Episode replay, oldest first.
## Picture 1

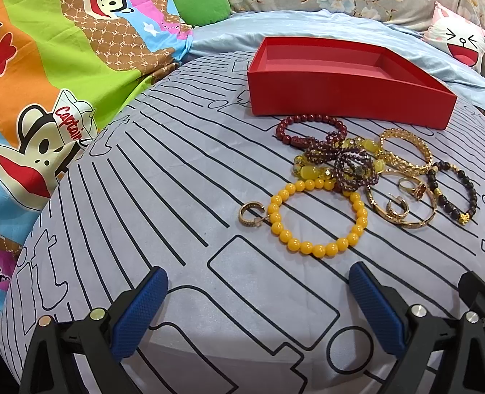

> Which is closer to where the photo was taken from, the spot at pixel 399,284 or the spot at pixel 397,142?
The spot at pixel 399,284.
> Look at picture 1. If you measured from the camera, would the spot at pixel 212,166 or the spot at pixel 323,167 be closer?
The spot at pixel 323,167.
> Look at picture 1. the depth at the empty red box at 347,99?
Around 18.8 cm.
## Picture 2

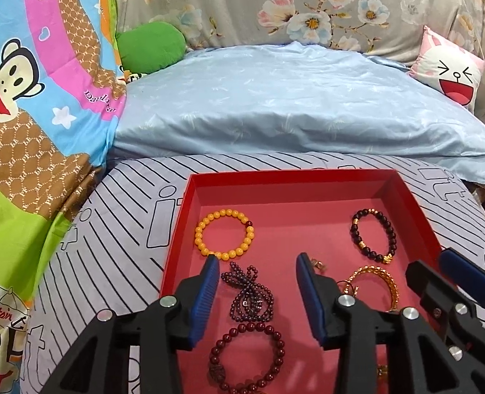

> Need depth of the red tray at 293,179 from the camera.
Around 23.4 cm.
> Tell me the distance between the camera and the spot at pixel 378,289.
Around 16.9 cm.
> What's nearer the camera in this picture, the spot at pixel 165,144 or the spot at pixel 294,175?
The spot at pixel 294,175.
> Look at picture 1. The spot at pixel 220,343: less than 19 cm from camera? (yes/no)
Yes.
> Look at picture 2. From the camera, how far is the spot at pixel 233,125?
Around 38.3 cm.
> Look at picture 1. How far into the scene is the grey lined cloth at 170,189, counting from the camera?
Around 17.3 cm.
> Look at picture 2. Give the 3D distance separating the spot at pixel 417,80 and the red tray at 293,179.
Around 102.4 cm.
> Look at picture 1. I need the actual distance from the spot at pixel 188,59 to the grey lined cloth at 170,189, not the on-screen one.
Around 53.8 cm.
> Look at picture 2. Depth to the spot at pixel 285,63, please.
Around 65.9 cm.
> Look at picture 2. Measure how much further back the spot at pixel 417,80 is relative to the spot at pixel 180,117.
Around 29.8 cm.
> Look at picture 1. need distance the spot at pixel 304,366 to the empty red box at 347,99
Around 22.1 cm.
